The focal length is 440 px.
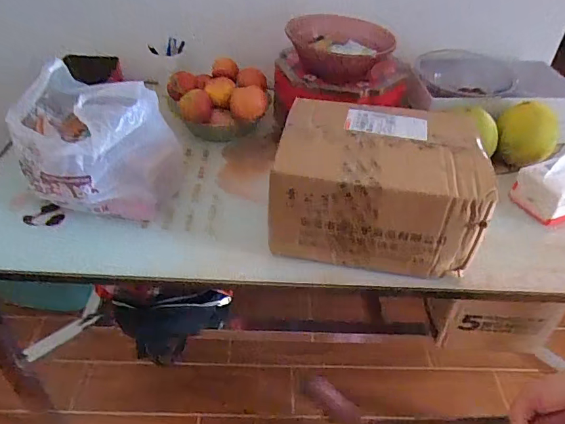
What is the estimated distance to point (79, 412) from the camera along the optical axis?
1184mm

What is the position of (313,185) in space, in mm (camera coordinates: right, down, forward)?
(43, -37, 623)

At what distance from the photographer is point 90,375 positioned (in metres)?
1.282

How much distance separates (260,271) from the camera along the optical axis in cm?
70.0

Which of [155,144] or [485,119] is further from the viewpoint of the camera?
[485,119]

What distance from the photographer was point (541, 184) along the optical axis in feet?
2.684

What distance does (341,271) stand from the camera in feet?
2.303

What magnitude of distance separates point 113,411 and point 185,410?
19.5cm

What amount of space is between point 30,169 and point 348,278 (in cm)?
54.8

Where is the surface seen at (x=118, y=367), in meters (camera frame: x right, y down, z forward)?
(-0.490, 0.465, 1.315)

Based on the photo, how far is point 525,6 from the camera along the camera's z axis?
3.395ft

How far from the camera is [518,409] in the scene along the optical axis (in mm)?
455

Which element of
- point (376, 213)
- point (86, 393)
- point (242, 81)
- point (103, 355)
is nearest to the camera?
point (376, 213)

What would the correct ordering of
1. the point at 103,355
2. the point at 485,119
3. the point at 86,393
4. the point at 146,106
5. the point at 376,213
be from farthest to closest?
1. the point at 103,355
2. the point at 86,393
3. the point at 485,119
4. the point at 146,106
5. the point at 376,213

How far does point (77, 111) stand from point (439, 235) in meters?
0.582

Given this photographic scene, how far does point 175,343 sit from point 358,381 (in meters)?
0.610

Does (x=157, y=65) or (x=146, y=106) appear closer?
(x=146, y=106)

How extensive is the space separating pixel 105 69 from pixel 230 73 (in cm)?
36.7

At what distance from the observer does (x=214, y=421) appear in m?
1.184

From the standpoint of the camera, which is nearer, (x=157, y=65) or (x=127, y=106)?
(x=127, y=106)

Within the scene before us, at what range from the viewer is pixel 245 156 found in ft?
3.144

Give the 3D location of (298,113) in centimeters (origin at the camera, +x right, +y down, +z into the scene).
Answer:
(2.7, -16.2, 73.3)

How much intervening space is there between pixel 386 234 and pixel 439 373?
902 millimetres
